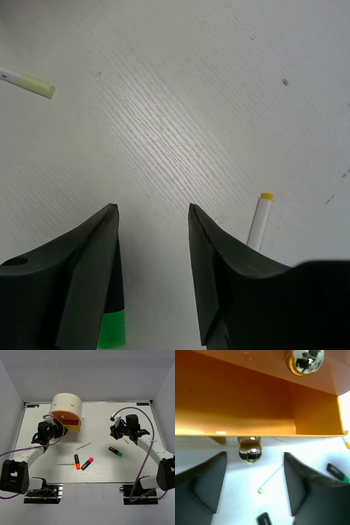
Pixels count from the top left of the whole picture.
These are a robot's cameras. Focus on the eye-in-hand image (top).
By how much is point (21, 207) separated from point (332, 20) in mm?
367

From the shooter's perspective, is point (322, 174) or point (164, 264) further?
point (322, 174)

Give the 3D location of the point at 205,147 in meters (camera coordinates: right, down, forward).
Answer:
(0.030, -0.028, 0.283)

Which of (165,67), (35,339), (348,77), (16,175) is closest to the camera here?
(35,339)

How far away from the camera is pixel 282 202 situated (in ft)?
0.945

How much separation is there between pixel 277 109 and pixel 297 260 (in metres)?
0.153

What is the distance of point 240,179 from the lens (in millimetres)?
285

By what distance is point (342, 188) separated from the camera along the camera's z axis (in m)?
0.296

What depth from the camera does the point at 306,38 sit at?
302 millimetres

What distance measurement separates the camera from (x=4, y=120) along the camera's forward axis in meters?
0.264

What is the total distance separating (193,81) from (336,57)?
155 mm

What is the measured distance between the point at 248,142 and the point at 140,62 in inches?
5.24

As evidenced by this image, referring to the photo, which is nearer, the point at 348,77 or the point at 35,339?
the point at 35,339

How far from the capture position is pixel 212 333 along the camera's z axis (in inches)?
3.27

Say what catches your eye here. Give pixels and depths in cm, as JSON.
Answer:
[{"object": "green highlighter", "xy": [110, 324], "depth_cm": 24.8}, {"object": "short yellow-tipped pen", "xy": [258, 222], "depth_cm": 28.3}]

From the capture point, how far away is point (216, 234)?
10.4cm

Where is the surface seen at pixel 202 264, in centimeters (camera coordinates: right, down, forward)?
(0.9, 3.0, 9.7)

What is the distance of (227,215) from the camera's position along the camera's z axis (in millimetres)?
281
